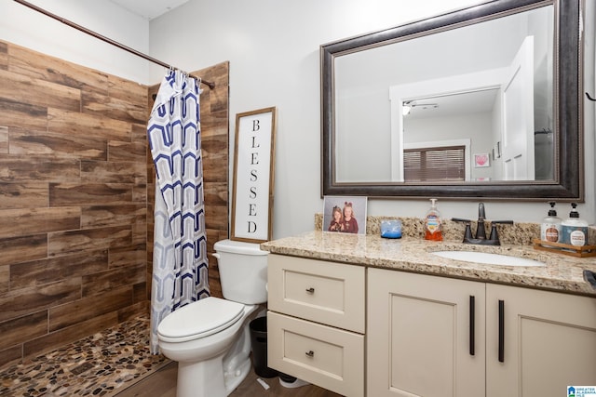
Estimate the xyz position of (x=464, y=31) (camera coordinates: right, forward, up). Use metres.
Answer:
(0.80, 1.47, 0.81)

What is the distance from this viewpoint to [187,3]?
8.12 ft

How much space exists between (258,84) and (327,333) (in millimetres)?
1662

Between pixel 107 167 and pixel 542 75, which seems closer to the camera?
pixel 542 75

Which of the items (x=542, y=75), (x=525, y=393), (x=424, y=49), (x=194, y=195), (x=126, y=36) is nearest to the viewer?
(x=525, y=393)

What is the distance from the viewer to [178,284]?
205 cm

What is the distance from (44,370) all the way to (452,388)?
227 cm

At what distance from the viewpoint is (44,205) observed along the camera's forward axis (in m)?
2.04

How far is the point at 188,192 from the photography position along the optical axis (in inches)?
81.0

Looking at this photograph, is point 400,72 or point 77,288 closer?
point 400,72

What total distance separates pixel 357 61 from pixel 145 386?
2214 millimetres

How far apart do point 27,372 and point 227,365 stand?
1.22m

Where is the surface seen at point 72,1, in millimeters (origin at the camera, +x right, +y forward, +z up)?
(-1640, 2207, 1434)

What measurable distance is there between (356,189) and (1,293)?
226 cm

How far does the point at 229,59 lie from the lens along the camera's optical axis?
7.41 feet

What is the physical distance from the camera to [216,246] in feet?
6.26

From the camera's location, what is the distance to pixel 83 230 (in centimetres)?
226

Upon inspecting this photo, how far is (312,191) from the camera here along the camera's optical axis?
1931 mm

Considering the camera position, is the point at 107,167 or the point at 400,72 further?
the point at 107,167

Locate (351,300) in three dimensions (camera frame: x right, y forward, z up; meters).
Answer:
(0.21, 1.20, -0.41)

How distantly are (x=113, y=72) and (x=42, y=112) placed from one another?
0.67m

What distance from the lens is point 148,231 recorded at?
2721 millimetres

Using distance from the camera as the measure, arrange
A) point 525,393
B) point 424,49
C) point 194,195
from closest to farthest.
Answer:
1. point 525,393
2. point 424,49
3. point 194,195
